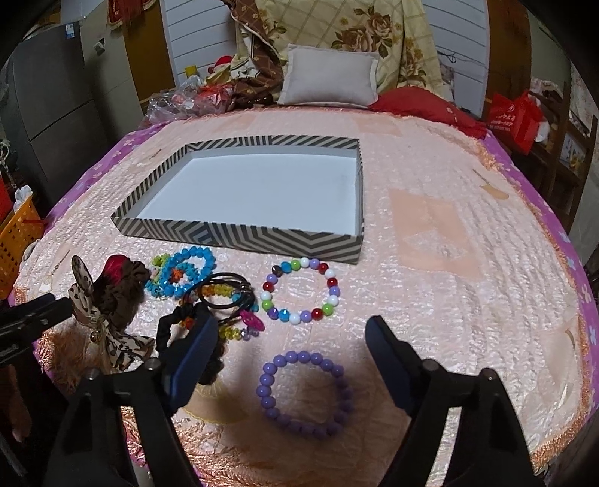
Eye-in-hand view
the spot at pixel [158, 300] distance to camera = 20.1cm
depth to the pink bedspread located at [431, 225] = 23.6cm
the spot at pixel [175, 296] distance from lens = 19.3cm
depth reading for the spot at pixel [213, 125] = 57.2cm
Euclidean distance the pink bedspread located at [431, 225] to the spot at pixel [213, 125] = 62.5cm
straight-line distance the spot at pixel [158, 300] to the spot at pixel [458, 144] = 65.8cm
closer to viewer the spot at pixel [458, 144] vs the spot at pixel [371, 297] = The spot at pixel [371, 297]
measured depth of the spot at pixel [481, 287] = 17.4cm
